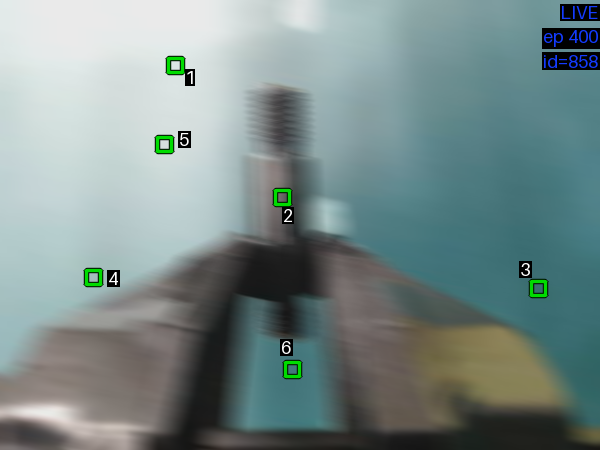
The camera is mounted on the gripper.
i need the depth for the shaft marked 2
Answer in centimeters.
15.4 centimetres
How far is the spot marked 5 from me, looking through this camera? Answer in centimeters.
22.2 centimetres
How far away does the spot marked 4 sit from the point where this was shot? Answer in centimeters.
21.9 centimetres
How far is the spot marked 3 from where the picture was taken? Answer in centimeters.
21.0 centimetres
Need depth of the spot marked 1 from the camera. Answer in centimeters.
22.6 centimetres
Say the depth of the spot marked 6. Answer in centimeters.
21.7 centimetres
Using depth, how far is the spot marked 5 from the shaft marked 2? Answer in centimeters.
8.5 centimetres
